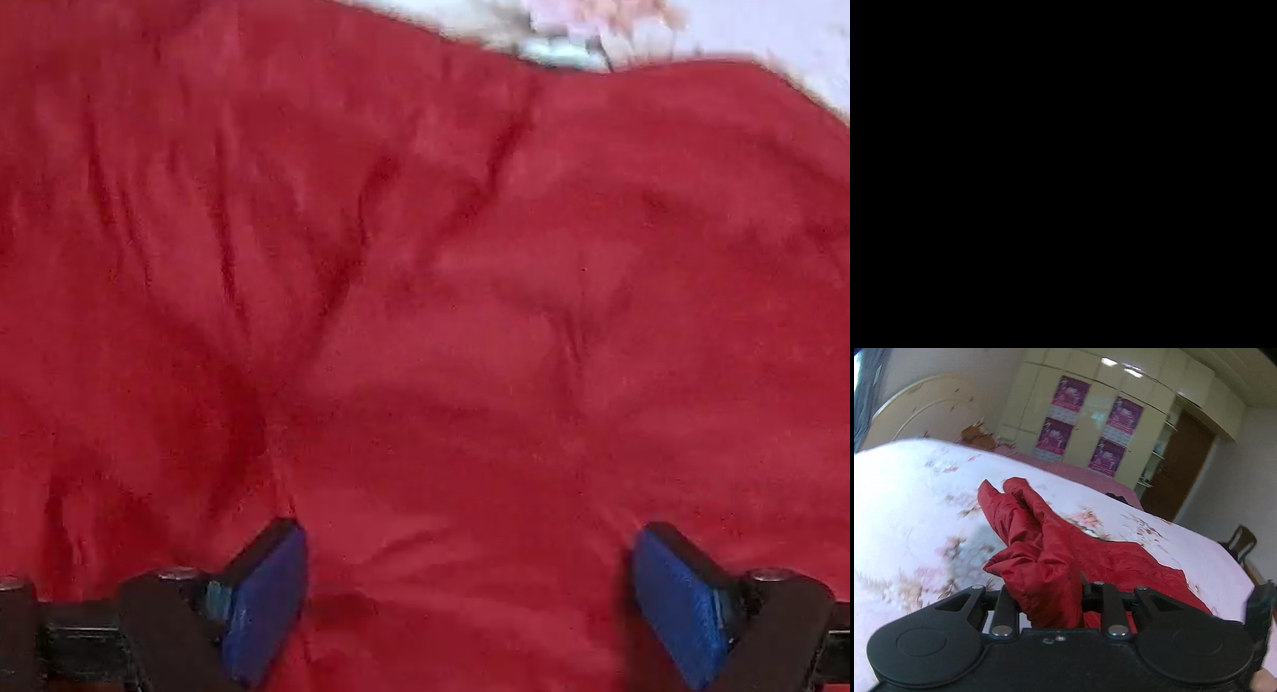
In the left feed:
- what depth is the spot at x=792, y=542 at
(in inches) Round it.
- roughly 6in
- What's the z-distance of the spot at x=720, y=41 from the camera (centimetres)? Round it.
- roughly 38cm
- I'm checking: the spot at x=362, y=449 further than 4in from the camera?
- yes
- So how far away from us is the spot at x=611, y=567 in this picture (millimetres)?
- roughly 149mm
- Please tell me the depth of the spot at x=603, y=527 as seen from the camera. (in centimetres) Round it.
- roughly 16cm
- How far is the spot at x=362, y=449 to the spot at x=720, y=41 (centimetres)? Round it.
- roughly 33cm
